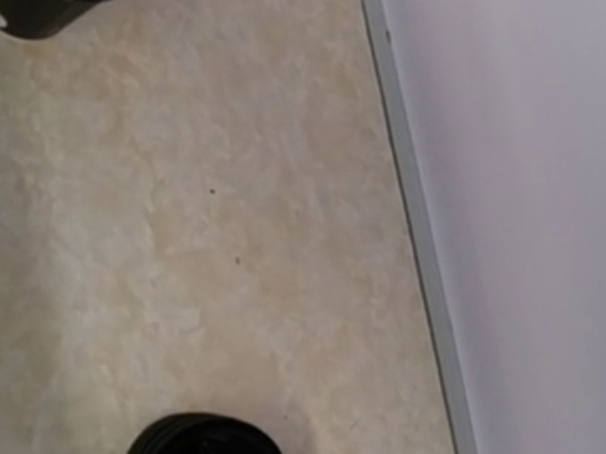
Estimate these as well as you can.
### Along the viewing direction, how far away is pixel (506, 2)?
around 60.7 cm

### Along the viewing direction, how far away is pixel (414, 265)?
around 65.6 cm

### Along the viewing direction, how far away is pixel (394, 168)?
around 66.0 cm

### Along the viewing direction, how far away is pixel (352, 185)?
around 63.3 cm

